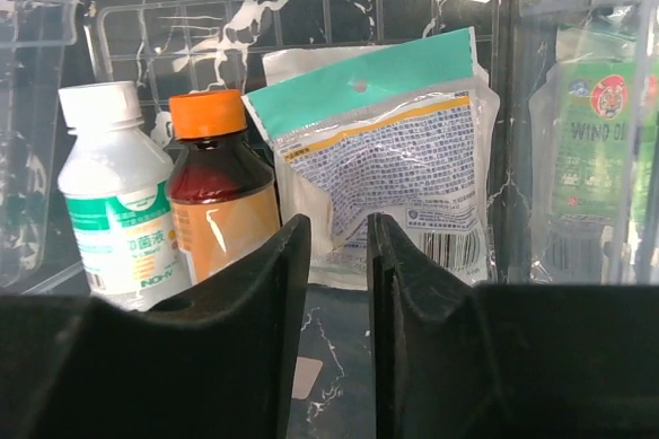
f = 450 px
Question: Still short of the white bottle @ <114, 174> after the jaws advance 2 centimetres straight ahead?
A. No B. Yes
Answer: B. Yes

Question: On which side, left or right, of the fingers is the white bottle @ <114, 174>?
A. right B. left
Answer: B. left

